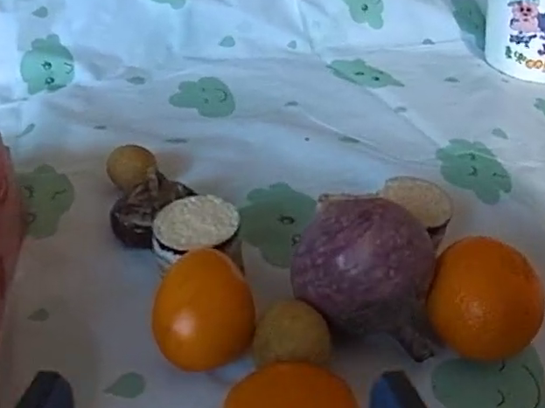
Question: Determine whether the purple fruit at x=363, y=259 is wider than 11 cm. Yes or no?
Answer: no

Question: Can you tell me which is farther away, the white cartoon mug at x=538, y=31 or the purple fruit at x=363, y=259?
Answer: the white cartoon mug

